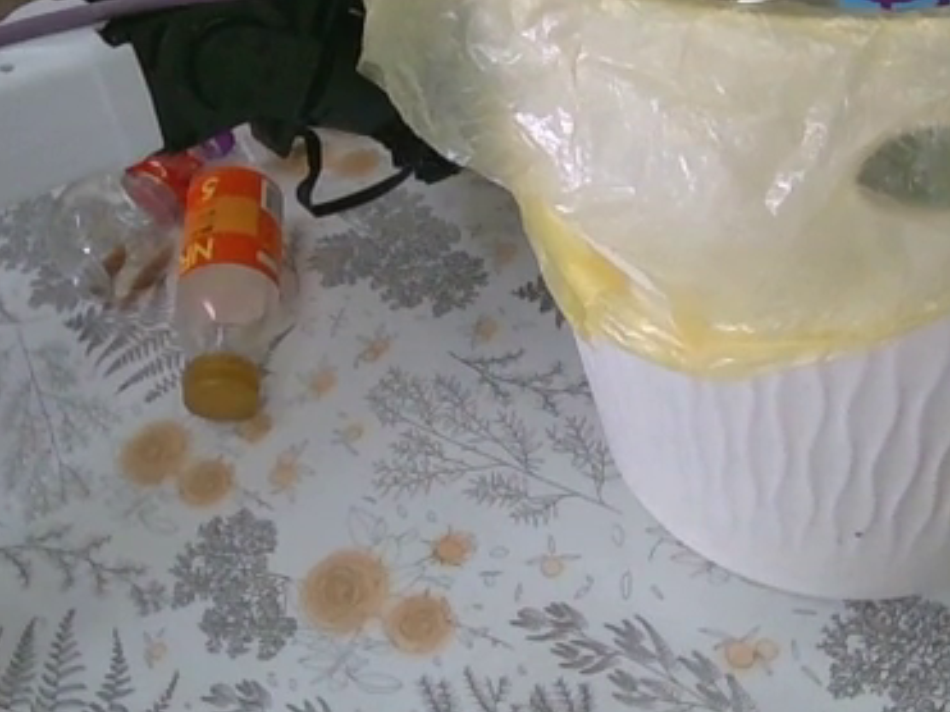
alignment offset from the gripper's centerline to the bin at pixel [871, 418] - right: 12.3 cm, down: 9.2 cm
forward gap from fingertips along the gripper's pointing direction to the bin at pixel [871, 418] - 18.8 cm
